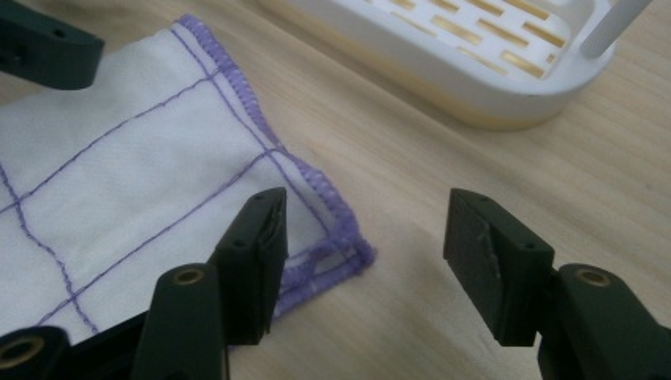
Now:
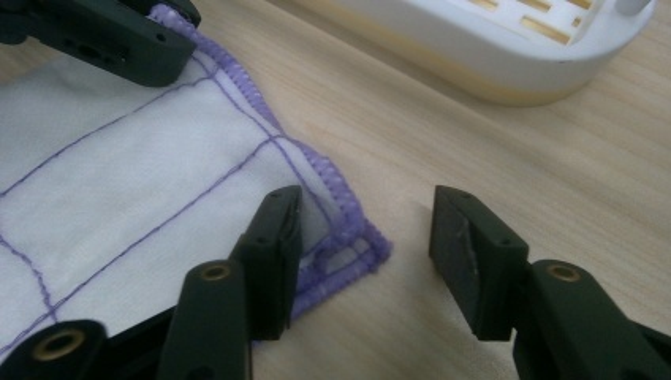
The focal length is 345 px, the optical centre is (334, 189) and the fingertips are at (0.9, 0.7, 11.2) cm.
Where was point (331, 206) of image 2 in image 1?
[327, 216]
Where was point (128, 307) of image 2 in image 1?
[141, 296]
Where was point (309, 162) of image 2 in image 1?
[303, 176]
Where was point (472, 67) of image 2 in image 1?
[455, 95]
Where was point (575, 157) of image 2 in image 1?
[545, 178]
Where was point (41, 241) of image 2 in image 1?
[64, 236]
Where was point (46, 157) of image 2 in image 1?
[64, 161]
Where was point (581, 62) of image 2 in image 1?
[548, 97]
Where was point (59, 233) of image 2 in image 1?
[80, 230]
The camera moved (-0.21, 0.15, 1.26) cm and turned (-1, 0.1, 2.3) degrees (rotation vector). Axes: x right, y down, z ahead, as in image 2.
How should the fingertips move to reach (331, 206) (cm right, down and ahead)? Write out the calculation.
Match in image 1: (327, 216)
Lens distortion: small
Corrected for the turn = (327, 216) rotated by (1, -0.1, -2.3) degrees = (327, 210)
Parallax in x = 327 − 331 = -4 px, too small to triangulate
Depth by eye ≈ 9.1 cm
Right of the camera = (x − centre x) × depth / focal length = (331 − 334) × 9.1 / 345 = -0.1 cm
Down from the camera = (y − centre y) × depth / focal length = (206 − 189) × 9.1 / 345 = 0.4 cm
From the fingertips = (right, down, depth) − fingertips = (-0.1, 0.4, 9.1) − (0.9, 0.7, 11.2) = (-1.0, -0.3, -2.1) cm
Between the fingers? yes
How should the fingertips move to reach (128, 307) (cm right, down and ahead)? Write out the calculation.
Match in image 1: (141, 296)
Lens distortion: small
Corrected for the turn = (141, 296) rotated by (1, -0.1, -2.3) degrees = (146, 297)
Parallax in x = 146 − 128 = 18 px
Pixels from centre = 146 − 334 = -188 px
Depth = (focal length × move right − pixels from centre × move ahead) / parallax = (345 × (-0.21) − (-188) × 1.26) / 18 = (-72.45 − (-236.88)) / 18 = 164.43 / 18 = 9.1 cm
Right of the camera = (x − centre x) × depth / focal length = (128 − 334) × 9.1 / 345 = -5.4 cm
Down from the camera = (y − centre y) × depth / focal length = (307 − 189) × 9.1 / 345 = 3.1 cm
From the fingertips = (right, down, depth) − fingertips = (-5.4, 3.1, 9.1) − (0.9, 0.7, 11.2) = (-6.3, 2.4, -2.1) cm
Between the fingers? no
